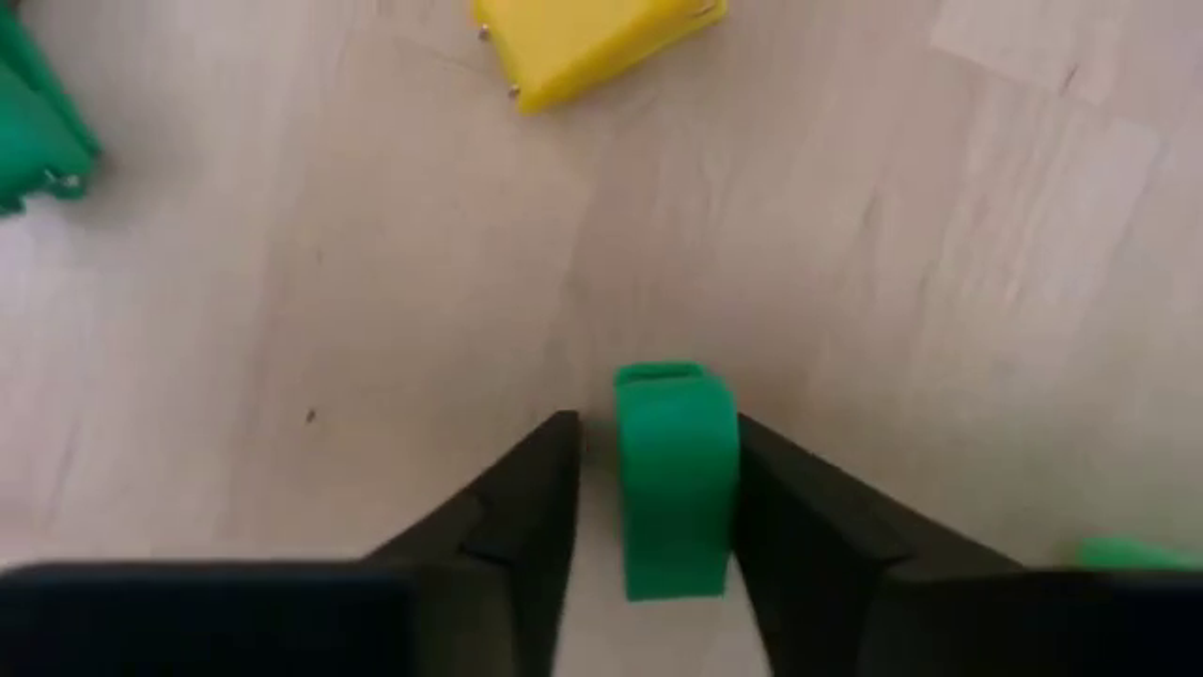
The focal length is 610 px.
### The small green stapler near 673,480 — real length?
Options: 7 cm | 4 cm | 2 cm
4 cm

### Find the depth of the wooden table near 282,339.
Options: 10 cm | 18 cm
10 cm

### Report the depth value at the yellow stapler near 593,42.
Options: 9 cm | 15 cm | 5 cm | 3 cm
9 cm

